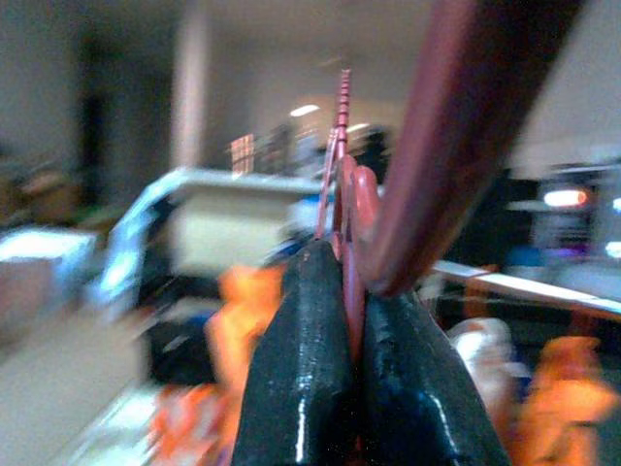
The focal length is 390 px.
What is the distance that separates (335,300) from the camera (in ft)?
0.225

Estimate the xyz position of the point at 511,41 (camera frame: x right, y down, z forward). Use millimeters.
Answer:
(25, -23, 47)

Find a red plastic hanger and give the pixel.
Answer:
[456, 116]

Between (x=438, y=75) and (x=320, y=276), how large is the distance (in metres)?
0.040

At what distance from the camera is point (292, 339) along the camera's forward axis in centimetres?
6.2

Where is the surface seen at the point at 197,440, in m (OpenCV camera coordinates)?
(-0.280, 0.538, 1.007)

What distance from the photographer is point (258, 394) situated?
6.0 cm

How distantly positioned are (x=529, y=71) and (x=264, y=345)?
5.5 cm

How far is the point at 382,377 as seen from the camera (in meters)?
0.060

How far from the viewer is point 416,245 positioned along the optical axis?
0.192 feet

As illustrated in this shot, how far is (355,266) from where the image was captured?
0.070 metres

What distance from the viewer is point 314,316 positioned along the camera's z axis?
65 millimetres

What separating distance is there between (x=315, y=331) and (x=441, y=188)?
0.096 feet

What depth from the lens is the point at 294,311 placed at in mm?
66
